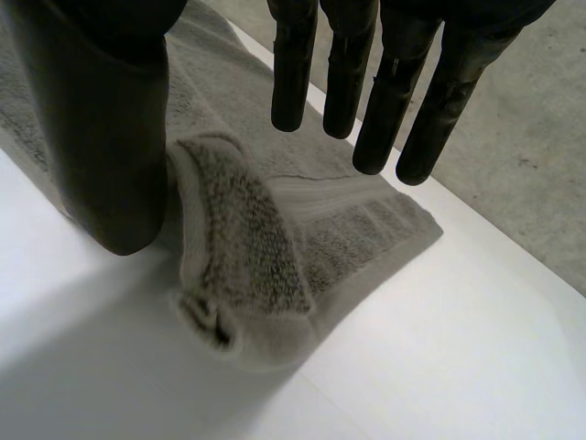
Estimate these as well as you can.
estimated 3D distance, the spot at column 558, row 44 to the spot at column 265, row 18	48 cm
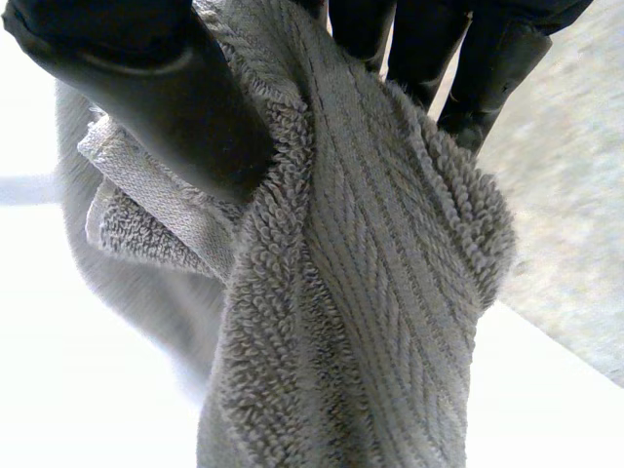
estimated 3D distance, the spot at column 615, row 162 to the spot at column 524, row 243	16 cm
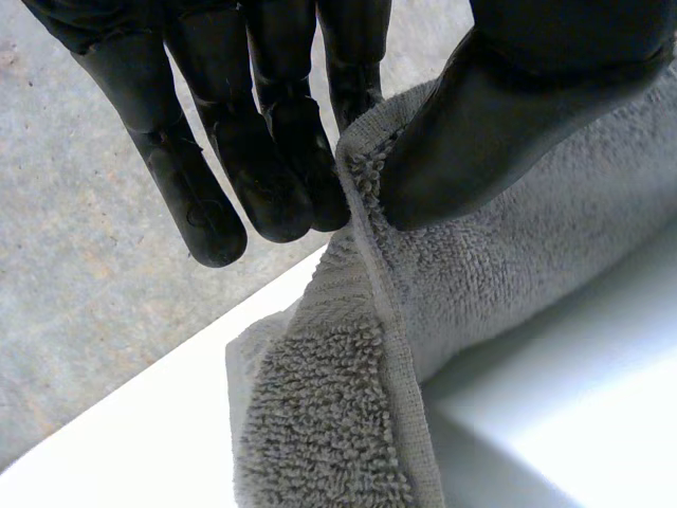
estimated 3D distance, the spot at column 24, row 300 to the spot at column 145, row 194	20 cm
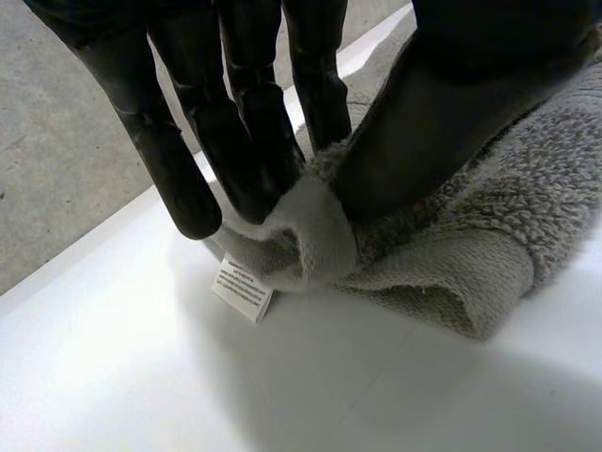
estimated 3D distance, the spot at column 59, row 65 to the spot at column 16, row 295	30 cm
